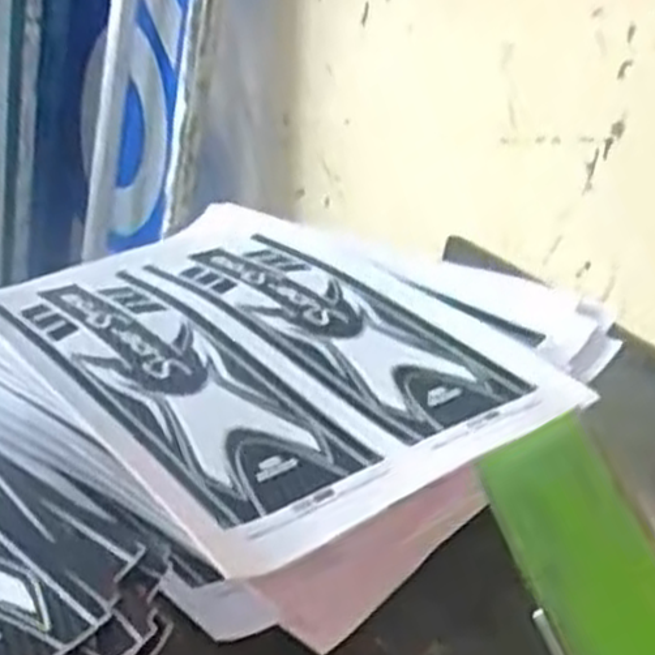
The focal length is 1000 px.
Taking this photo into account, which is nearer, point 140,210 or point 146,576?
point 146,576

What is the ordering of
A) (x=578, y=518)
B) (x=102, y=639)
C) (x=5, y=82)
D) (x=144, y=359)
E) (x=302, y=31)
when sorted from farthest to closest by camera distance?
(x=5, y=82) > (x=302, y=31) > (x=144, y=359) > (x=102, y=639) > (x=578, y=518)

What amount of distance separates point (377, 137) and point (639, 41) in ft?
2.024

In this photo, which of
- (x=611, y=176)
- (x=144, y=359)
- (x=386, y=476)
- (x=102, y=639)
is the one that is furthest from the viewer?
(x=611, y=176)

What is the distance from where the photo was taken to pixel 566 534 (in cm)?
13.8

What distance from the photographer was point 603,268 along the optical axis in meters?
1.208

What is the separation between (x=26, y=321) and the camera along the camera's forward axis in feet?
1.915

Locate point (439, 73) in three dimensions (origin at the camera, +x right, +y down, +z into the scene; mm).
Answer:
(159, -361, 1442)

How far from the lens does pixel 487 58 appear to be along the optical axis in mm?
1281

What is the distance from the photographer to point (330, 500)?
0.448 m

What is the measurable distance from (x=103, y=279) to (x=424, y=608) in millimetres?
312

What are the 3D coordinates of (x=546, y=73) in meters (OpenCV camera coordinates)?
(0.257, -0.298, 1.186)

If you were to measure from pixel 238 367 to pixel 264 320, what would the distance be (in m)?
0.048

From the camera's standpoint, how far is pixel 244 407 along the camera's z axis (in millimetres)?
508

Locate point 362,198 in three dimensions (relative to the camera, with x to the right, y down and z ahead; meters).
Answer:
(0.059, -0.218, 1.715)

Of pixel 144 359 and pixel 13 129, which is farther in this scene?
pixel 13 129

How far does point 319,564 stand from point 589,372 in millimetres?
210

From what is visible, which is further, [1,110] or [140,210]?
[1,110]

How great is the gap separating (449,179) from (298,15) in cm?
47.3

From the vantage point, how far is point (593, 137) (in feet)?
3.832

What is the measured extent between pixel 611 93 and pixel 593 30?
0.081 metres

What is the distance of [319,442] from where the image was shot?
1.596 feet

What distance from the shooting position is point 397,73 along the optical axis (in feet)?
5.125
